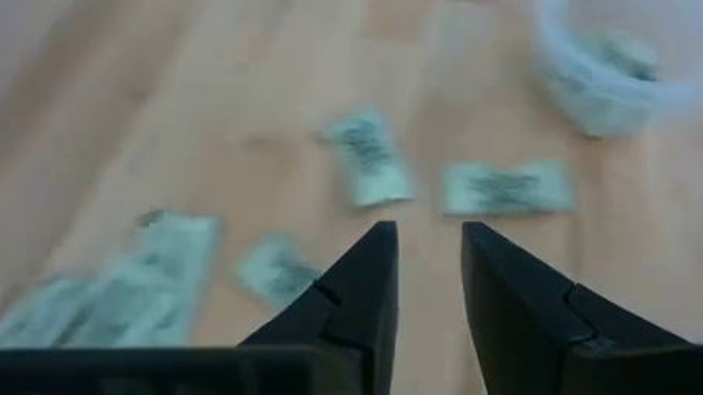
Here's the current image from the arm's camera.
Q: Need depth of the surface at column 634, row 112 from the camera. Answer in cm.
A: 23.2 cm
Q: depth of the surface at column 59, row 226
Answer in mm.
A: 231 mm
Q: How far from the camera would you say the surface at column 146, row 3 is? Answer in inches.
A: 12.1 in
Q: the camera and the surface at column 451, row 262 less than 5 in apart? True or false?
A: False
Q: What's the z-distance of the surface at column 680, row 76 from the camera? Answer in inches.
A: 10.4 in
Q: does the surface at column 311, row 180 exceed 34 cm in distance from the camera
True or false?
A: False
